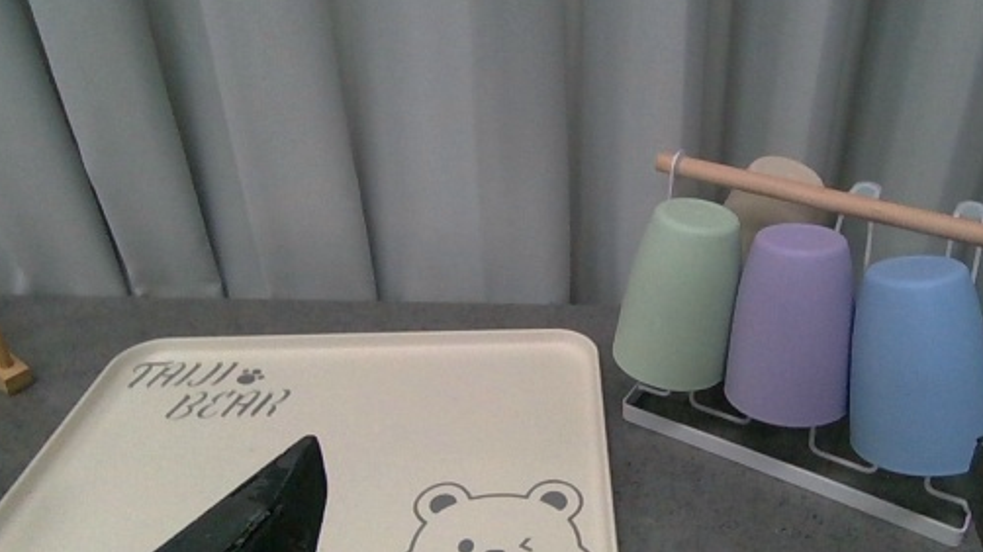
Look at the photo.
To hide the part of the cup rack located at <815, 459>, which half of the photo should you cover, the left or right? Format: JSON
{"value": "right"}
Would nudging the camera rightward bring the cup rack located at <815, 459> closer to the middle of the view? Format: JSON
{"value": "yes"}
